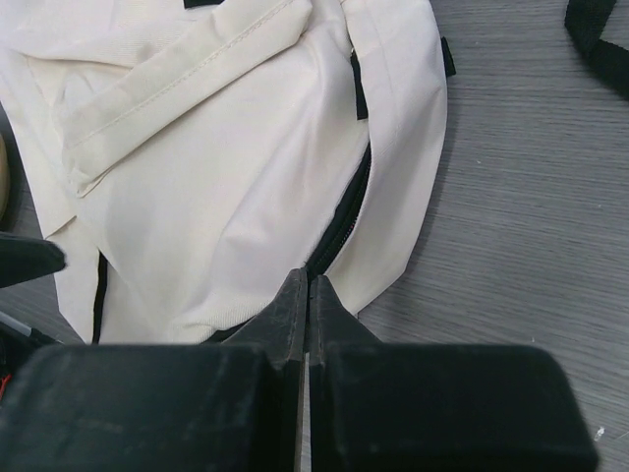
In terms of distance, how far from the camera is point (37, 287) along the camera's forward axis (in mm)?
404

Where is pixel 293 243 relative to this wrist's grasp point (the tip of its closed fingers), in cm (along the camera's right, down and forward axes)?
(-1.0, -1.4, 6.3)

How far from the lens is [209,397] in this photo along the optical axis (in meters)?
0.032

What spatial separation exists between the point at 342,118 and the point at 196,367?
20.8 centimetres

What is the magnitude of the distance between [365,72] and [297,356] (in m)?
0.188

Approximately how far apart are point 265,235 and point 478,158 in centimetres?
14.2

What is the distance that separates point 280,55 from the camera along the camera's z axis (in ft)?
0.808

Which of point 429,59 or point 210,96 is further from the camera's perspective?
point 210,96

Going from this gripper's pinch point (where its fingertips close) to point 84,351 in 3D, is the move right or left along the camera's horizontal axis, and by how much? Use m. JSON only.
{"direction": "left", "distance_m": 0.018}

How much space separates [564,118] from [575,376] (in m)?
0.147

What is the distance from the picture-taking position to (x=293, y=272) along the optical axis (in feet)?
0.480

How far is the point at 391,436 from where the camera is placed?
30 millimetres

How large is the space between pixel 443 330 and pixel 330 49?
18.7 cm

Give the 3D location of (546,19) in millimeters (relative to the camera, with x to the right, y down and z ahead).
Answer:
(143, -134, 236)

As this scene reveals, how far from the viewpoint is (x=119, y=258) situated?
290mm

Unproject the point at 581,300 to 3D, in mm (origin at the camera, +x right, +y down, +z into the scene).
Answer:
(147, 36, 211)

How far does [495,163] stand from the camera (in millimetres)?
238

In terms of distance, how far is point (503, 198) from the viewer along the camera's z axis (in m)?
0.234

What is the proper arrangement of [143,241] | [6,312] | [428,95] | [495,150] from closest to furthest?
[428,95] < [495,150] < [143,241] < [6,312]

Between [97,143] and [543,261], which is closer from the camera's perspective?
[543,261]

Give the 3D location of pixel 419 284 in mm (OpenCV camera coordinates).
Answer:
(66, 32, 248)

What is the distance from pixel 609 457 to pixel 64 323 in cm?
44.4

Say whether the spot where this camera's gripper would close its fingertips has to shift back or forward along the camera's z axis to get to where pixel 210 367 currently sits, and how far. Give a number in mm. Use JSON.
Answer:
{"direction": "back", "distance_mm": 116}

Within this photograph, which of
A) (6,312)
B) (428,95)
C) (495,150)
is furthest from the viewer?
(6,312)

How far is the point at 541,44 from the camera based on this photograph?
0.773ft

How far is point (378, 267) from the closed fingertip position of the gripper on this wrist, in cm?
9.0

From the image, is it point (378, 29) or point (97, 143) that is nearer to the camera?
point (378, 29)
